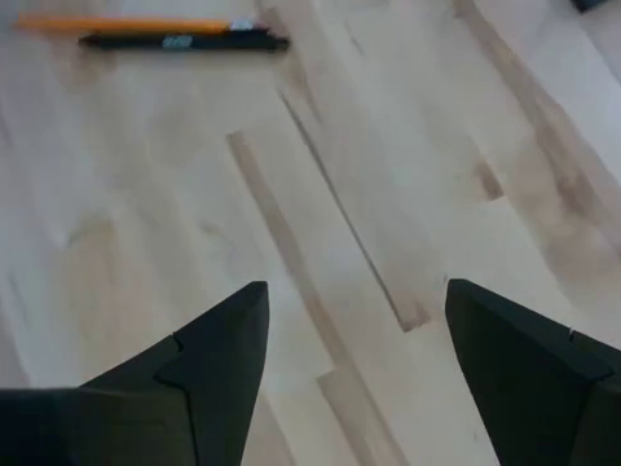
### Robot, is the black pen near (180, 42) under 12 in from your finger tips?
Yep.

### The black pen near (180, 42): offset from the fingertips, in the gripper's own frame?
Left: 4.1 in / up: 3.0 in / forward: 7.7 in.

